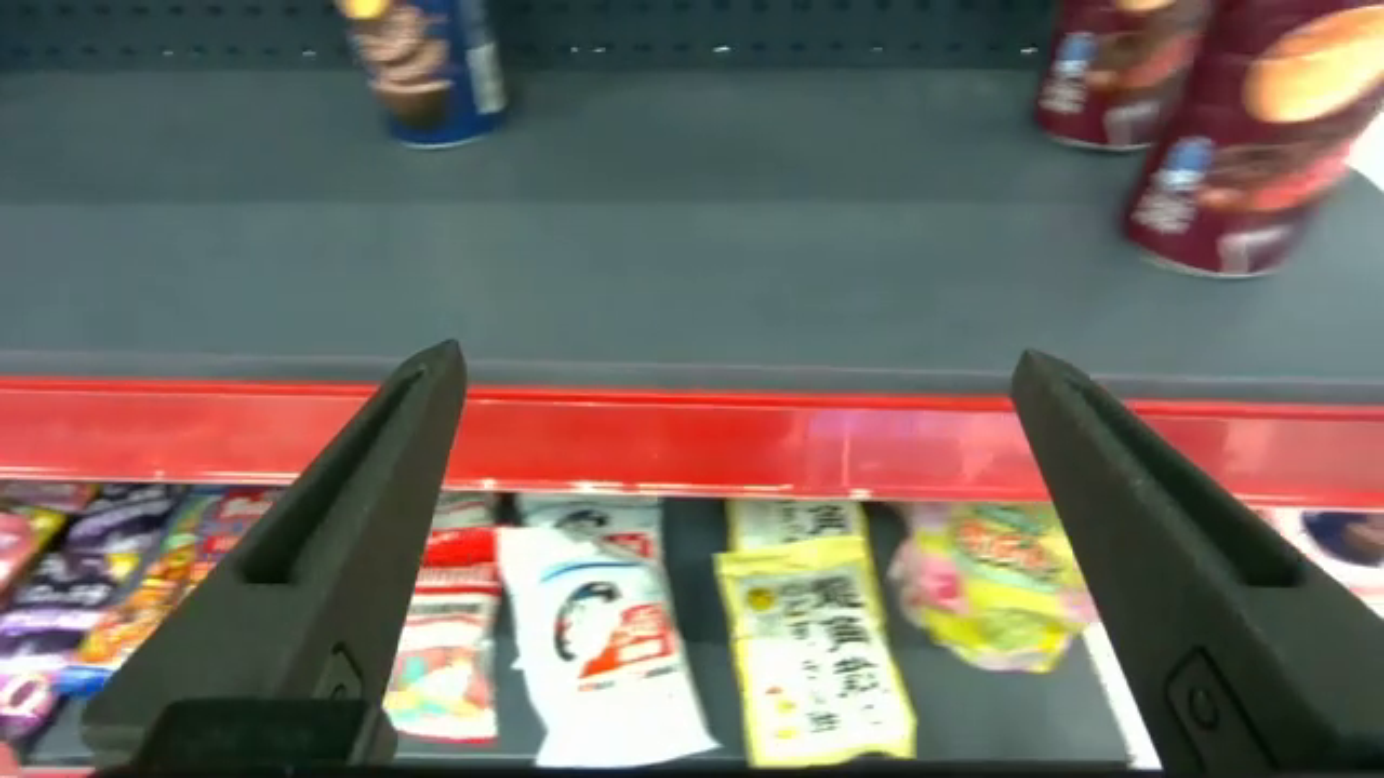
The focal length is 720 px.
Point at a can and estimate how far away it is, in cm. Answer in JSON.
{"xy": [424, 39], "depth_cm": 34.3}
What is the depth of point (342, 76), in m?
0.460
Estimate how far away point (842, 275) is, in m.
0.292
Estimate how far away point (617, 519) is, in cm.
66.5
